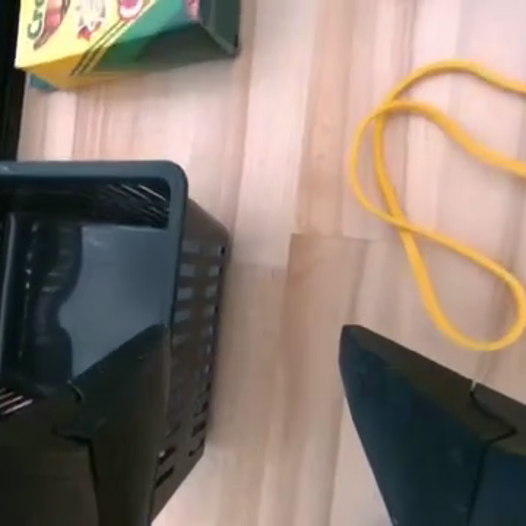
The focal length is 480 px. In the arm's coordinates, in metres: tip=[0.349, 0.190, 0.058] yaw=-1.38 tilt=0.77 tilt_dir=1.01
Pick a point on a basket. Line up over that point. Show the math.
Basket: at (51, 256)
Spot straight below the gripper: (347, 346)
Error right in the image ~ -0.143 m
Error up in the image ~ 0.043 m
Image right, in the arm's axes = (cos(yaw), sin(yaw)) = (cos(-1.38), sin(-1.38)) = (0.190, -0.982)
Image up, in the arm's axes = (-sin(yaw), cos(yaw)) = (0.982, 0.190)
Move = error right * image right + error up * image up = -0.143 * (0.190, -0.982) + 0.043 * (0.982, 0.190) = (0.015, 0.149) m
Goal = tip + move = (0.349, 0.190) + (0.015, 0.149) = (0.364, 0.339) m
Length of the move = sqrt(0.015**2 + 0.149**2) = 0.150 m
Already lined up (within 0.02 m)? 0.150 >= 0.02, so no
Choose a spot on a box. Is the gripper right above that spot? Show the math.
Box: at (89, 41)
Spot straight below the gripper: (347, 346)
Error right in the image ~ -0.085 m
Error up in the image ~ 0.120 m
Image right, in the arm's axes = (cos(yaw), sin(yaw)) = (cos(-1.38), sin(-1.38)) = (0.190, -0.982)
Image up, in the arm's axes = (-sin(yaw), cos(yaw)) = (0.982, 0.190)
Move = error right * image right + error up * image up = -0.085 * (0.190, -0.982) + 0.120 * (0.982, 0.190) = (0.102, 0.106) m
Goal = tip + move = (0.349, 0.190) + (0.102, 0.106) = (0.451, 0.296) m
Length of the move = sqrt(0.102**2 + 0.106**2) = 0.147 m
Lined up (within 0.02 m)? 0.147 >= 0.02, so no
